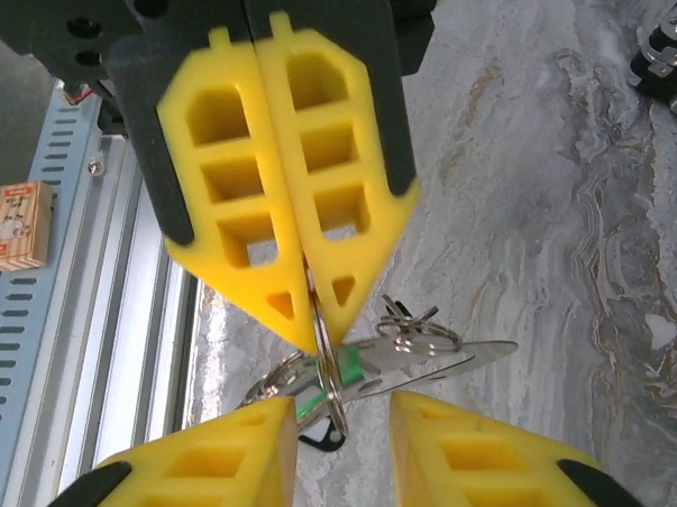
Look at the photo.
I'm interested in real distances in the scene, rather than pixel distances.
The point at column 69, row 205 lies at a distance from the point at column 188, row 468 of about 304 mm.
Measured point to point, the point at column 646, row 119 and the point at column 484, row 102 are 119 mm apart.
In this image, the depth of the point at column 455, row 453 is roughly 73 mm.
